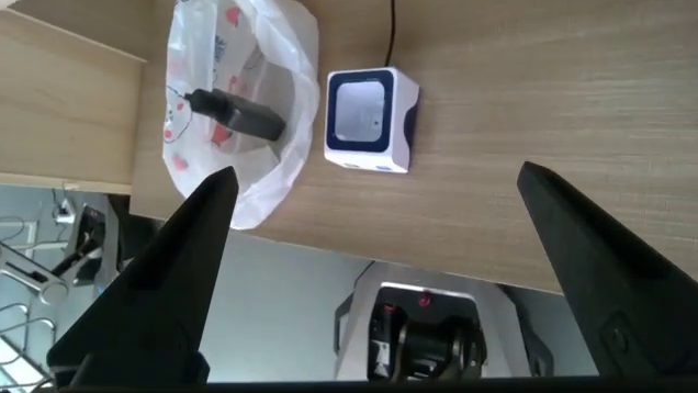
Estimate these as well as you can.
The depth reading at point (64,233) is 2.095 meters.
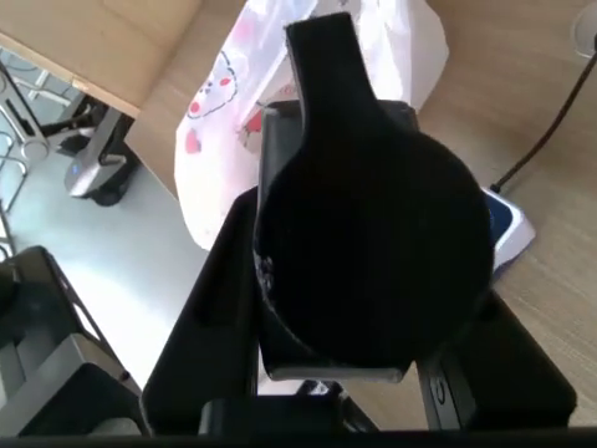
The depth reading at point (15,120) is 1.554 meters.
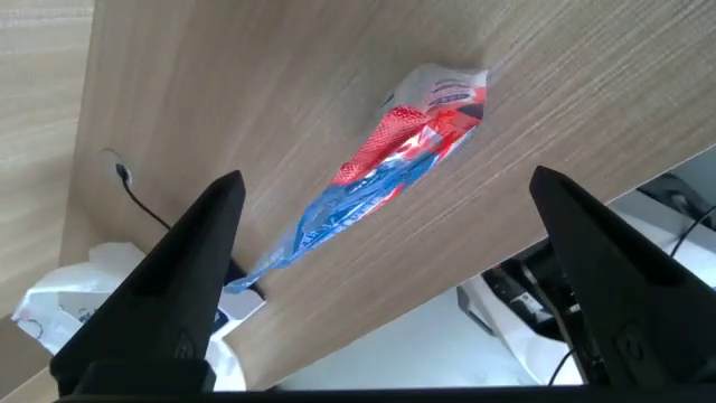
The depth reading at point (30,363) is 0.759 meters.
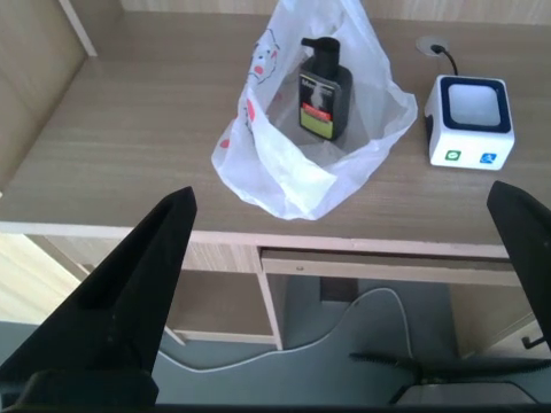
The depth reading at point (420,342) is 1.010 meters.
